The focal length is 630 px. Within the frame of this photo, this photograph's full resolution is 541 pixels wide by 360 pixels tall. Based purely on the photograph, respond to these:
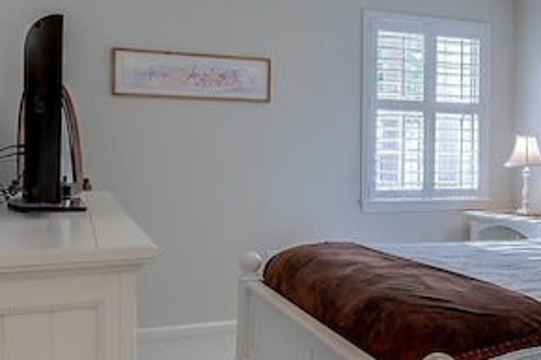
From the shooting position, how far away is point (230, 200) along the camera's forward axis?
13.7 feet

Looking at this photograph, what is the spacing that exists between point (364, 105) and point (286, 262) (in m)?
1.91

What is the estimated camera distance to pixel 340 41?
14.3 ft

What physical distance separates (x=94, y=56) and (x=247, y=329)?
1.90 metres

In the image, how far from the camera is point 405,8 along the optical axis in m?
4.50

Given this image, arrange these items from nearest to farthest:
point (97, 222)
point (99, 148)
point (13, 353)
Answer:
point (13, 353) → point (97, 222) → point (99, 148)

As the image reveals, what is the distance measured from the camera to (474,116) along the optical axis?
4.72 m

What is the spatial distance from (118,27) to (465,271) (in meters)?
2.61

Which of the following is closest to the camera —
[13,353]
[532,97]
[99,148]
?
[13,353]

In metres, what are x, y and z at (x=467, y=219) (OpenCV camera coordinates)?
(1.50, 0.30, 4.67)

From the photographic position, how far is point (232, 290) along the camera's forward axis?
4.18 metres

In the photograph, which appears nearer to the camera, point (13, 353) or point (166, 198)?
point (13, 353)

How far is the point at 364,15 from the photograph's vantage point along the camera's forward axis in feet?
14.4

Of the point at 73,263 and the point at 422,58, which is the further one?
the point at 422,58

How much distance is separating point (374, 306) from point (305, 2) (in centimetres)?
280

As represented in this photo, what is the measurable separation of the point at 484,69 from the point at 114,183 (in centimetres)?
284

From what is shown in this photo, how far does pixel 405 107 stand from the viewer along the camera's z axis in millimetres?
4535

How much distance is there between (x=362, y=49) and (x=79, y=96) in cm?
191

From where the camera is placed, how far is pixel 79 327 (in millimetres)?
1166

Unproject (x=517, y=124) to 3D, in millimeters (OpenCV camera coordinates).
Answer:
(1952, -442, 4806)

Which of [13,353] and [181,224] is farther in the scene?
[181,224]

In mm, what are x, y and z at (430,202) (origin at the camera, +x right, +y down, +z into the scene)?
(1192, 166, 4596)

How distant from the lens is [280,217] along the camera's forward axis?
14.0ft
